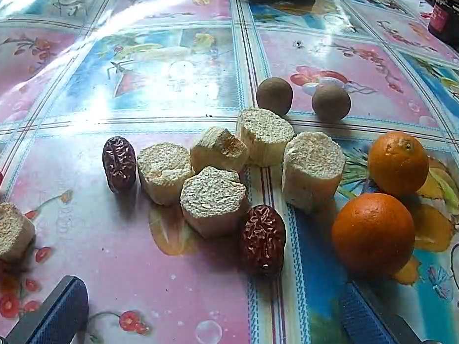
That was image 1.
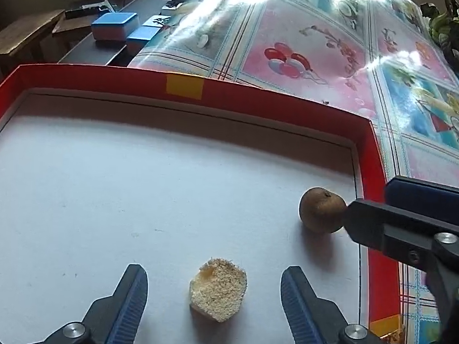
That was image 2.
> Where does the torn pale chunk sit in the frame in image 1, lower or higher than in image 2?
higher
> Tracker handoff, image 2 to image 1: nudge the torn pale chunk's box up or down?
up
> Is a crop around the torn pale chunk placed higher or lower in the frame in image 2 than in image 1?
lower
